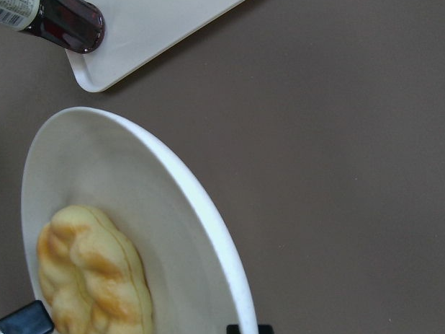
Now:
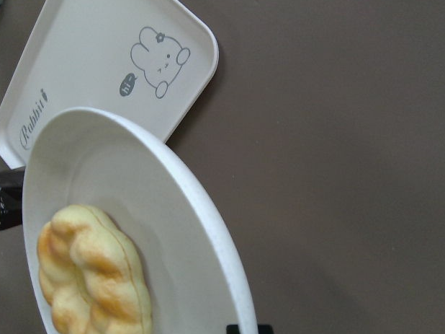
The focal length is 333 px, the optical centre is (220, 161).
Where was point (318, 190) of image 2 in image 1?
[317, 129]
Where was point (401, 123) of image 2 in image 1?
[409, 94]
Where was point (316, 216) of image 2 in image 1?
[305, 150]
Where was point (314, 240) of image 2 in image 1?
[295, 171]
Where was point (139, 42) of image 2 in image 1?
out of view
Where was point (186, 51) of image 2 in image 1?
out of view
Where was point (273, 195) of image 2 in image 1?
[276, 121]
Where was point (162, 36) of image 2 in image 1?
out of view
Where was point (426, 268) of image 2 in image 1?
[378, 221]
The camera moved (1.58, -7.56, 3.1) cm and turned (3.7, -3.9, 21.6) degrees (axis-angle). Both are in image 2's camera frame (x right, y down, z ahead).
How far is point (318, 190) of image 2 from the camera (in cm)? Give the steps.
Match in image 1: (317, 129)
Lens distortion: small
Corrected for the turn = (317, 129) rotated by (-3.7, 3.9, -21.6) degrees = (326, 112)
Shift in y = 112 - 190 = -78 px
Pixels from centre = 112 - 161 = -49 px
Depth = (focal length * move down - pixels from centre * move ahead) / shift = (333 * (-7.56) - (-49) * 3.1) / (-78) = (-2517.48 - (-151.9)) / (-78) = -2365.58 / (-78) = 30.3 cm
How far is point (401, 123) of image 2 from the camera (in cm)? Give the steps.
Match in image 1: (409, 94)
Lens distortion: small
Corrected for the turn = (409, 94) rotated by (-3.7, 3.9, -21.6) degrees = (401, 43)
Shift in y = 43 - 123 = -80 px
Pixels from centre = 43 - 161 = -118 px
Depth = (focal length * move down - pixels from centre * move ahead) / shift = (333 * (-7.56) - (-118) * 3.1) / (-80) = (-2517.48 - (-365.8)) / (-80) = -2151.68 / (-80) = 26.9 cm
